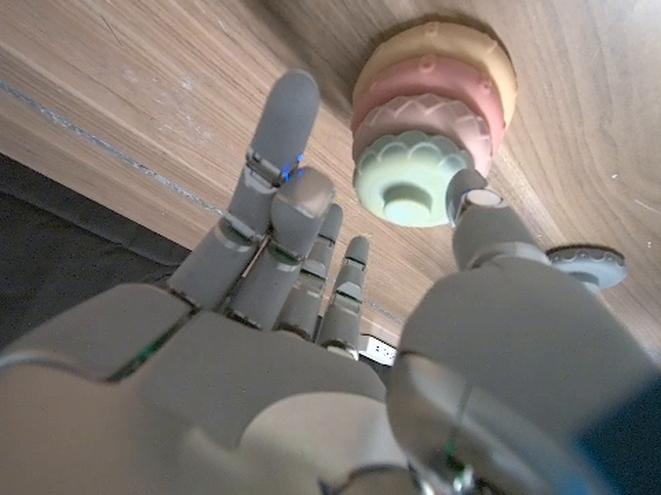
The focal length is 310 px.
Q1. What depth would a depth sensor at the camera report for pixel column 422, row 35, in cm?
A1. Approx. 15.6 cm.

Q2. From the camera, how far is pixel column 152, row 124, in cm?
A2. Approx. 30.4 cm.

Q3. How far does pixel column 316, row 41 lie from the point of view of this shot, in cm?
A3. Approx. 18.7 cm.

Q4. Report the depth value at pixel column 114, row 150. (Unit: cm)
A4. Approx. 36.9 cm.

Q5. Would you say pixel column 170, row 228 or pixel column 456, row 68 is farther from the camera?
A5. Pixel column 170, row 228.

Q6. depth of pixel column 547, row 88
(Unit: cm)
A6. Approx. 17.5 cm.

